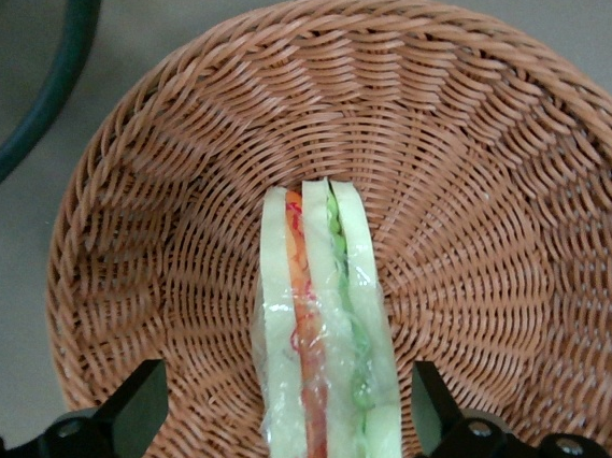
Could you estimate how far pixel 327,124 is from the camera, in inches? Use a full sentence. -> The distance between the camera and pixel 327,124 comes out to 8.7 in.
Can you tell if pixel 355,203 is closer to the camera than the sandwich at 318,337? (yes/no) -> no
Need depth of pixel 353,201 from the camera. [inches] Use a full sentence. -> In this image, the depth of pixel 353,201 is roughly 7.9 in.
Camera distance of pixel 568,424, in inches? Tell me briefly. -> The picture puts pixel 568,424 at a depth of 8.1 in.
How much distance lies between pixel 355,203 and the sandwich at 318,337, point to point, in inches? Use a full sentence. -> Taking depth into account, pixel 355,203 and the sandwich at 318,337 are 2.7 in apart.
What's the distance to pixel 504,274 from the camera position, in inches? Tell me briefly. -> Pixel 504,274 has a depth from the camera of 8.6 in.
